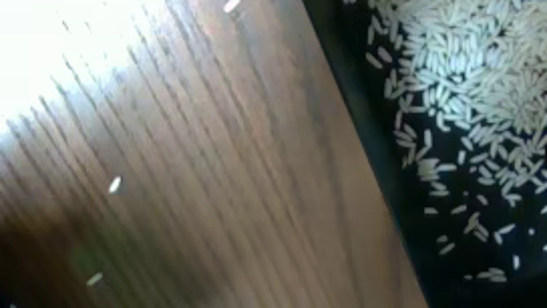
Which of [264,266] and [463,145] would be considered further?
[264,266]

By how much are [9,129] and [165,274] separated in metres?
0.071

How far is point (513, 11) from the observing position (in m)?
0.195

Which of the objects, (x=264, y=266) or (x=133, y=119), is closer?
(x=133, y=119)

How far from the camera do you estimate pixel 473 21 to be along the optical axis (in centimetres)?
19.6

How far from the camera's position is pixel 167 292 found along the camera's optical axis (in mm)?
244

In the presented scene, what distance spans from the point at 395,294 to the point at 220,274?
0.067 meters

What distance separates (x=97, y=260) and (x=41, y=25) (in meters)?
0.083

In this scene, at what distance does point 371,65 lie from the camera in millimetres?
203

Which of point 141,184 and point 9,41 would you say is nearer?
point 9,41

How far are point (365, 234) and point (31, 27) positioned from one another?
126 mm

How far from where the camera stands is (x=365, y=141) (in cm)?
19.3

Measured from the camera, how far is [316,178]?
8.81 inches

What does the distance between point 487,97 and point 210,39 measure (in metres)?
0.089

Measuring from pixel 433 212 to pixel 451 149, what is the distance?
0.025 meters

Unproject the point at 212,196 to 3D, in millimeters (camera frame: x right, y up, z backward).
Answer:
(-20, -15, -226)

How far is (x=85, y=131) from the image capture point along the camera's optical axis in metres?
0.216

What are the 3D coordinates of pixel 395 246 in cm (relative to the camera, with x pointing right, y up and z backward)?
(4.5, -3.4, -23.7)

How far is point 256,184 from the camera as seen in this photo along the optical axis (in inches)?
8.85

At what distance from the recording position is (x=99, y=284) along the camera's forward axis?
0.242 metres

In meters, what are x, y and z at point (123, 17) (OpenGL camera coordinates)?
(-0.042, 0.039, -0.200)
